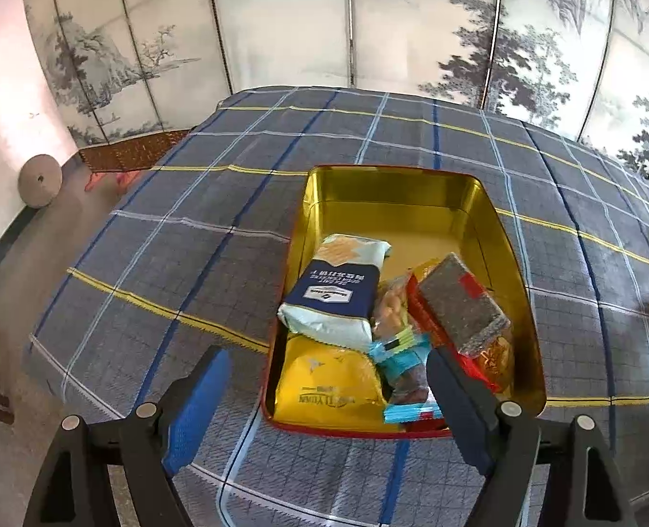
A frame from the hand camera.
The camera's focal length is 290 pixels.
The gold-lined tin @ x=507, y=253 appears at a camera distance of 20.6 cm.
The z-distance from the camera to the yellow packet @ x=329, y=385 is 16.1 cm.
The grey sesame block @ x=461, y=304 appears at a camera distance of 16.5 cm.
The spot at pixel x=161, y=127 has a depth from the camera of 124.1 cm.
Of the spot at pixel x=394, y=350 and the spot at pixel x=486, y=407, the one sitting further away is the spot at pixel x=394, y=350.
